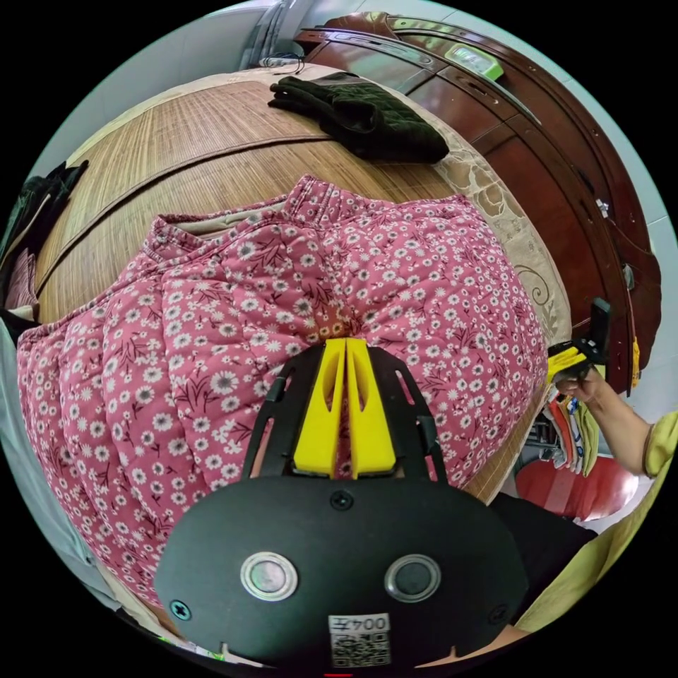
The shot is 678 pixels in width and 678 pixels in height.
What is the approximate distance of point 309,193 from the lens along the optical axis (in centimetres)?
18.2

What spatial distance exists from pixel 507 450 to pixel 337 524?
0.408 metres

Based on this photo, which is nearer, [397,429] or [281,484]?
[281,484]

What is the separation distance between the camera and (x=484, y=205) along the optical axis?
1.113 feet

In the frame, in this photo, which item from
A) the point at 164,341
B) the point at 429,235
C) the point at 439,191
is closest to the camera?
the point at 164,341

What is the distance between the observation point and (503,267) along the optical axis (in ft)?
0.576

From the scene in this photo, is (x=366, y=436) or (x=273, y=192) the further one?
(x=273, y=192)

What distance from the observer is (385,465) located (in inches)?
2.39

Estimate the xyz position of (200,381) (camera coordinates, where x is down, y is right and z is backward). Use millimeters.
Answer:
(20, -77, -93)

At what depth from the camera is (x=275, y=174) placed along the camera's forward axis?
0.674ft

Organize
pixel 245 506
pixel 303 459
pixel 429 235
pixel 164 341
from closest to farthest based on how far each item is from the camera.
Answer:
pixel 245 506, pixel 303 459, pixel 164 341, pixel 429 235

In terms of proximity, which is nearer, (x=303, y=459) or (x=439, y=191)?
(x=303, y=459)

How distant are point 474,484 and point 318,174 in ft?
1.732

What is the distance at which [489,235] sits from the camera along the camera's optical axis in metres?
0.186

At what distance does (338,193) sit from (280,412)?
23.3 centimetres

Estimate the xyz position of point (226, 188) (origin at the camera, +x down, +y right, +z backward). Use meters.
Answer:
(-0.200, -0.146, -0.180)

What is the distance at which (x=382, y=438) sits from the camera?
0.069 metres

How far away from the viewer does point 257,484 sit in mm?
47

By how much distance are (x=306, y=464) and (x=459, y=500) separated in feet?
0.166

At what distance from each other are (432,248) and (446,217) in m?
0.064

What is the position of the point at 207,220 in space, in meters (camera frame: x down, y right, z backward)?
(-0.136, -0.145, -0.163)

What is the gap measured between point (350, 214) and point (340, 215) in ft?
0.043

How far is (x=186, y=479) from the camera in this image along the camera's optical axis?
0.077m
